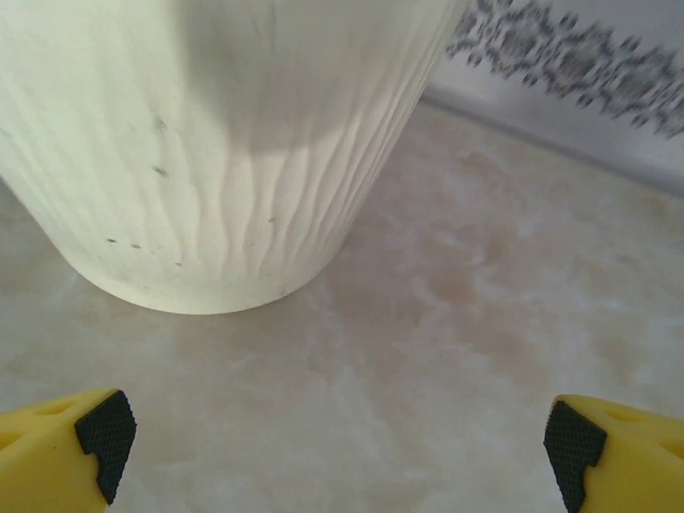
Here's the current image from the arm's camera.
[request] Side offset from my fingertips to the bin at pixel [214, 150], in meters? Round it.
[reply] Compared with the fingertips, the bin at pixel [214, 150] sits off to the side by 0.04 m left.
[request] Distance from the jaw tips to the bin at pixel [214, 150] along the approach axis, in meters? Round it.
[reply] Along the gripper's pointing direction, the bin at pixel [214, 150] lies ahead of the fingertips by 0.07 m.
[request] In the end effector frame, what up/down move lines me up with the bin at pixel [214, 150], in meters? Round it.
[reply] On the wrist cam picture, the bin at pixel [214, 150] is away from where the fingers aim, vertically, by 0.04 m up.
